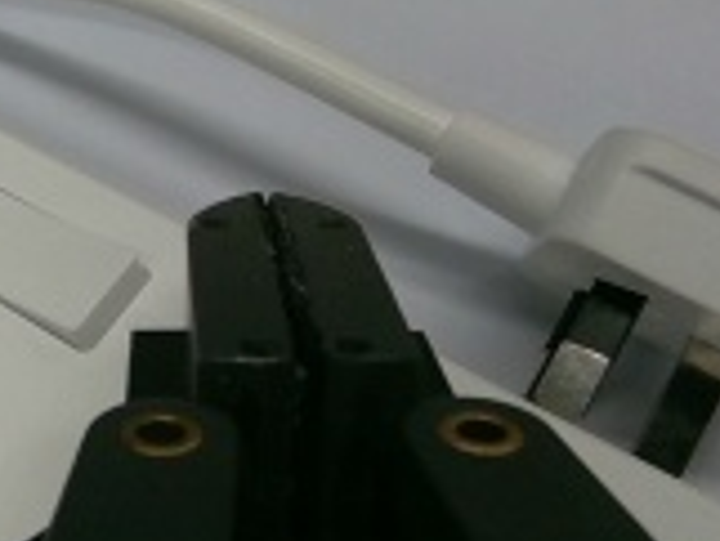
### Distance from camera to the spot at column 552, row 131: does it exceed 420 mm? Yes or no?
no

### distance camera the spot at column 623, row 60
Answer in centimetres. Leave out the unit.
18.5

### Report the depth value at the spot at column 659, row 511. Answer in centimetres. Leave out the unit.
10.8

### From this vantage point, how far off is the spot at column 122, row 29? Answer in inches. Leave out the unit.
7.1

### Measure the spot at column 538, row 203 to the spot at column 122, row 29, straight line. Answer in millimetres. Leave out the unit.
91

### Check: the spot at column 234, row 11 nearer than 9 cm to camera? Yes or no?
no

